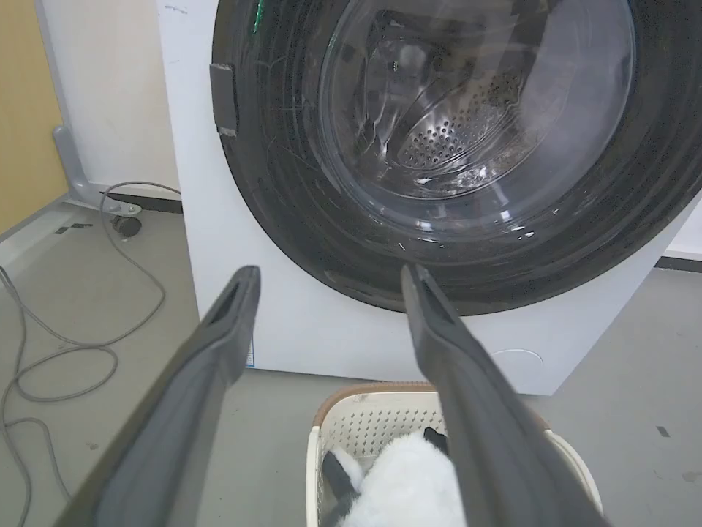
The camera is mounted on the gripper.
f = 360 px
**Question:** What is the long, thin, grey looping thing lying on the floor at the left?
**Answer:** It is a cable.

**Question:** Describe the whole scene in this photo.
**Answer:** A white front-loading washing machine with a dark round door stands on a grey floor, with a cream basket in front of it holding something white and fluffy with dark parts. Two grey gripper fingers reach in from the bottom of the view. A grey cable lies in loops on the floor to the left.

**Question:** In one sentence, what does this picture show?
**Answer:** It shows a gripper's view of a white front-loading washing machine with a cream basket on the floor in front of it.

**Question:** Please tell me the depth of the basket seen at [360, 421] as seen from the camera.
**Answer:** Close to 493 millimetres.

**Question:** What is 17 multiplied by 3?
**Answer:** Fifty-one

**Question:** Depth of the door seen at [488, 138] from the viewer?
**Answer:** Estimated at 415 millimetres.

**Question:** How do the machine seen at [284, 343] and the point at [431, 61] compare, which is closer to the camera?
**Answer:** The closer one is the point at [431, 61].

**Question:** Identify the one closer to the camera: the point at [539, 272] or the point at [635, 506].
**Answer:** The point at [539, 272] is nearer.

